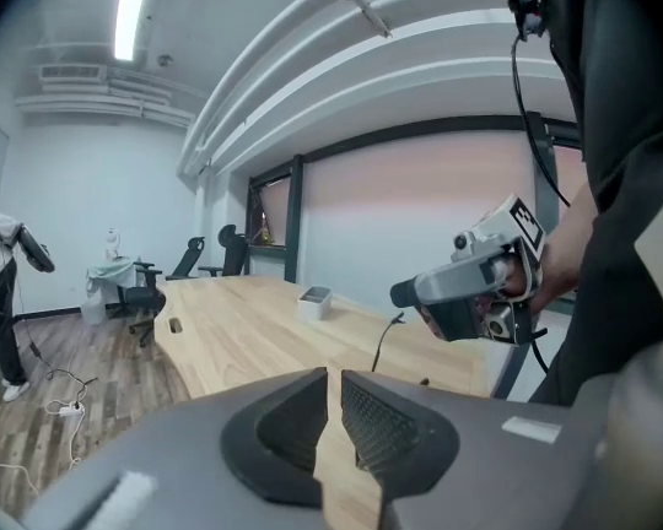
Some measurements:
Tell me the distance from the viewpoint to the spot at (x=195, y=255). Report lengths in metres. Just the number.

1.7

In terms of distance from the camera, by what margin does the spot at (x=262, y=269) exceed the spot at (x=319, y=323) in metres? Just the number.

1.6

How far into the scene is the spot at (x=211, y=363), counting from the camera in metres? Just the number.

0.3

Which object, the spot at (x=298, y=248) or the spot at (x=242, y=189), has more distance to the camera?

spot at (x=242, y=189)

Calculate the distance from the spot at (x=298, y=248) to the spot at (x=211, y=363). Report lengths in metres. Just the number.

1.4

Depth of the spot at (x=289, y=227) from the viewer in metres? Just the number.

1.6

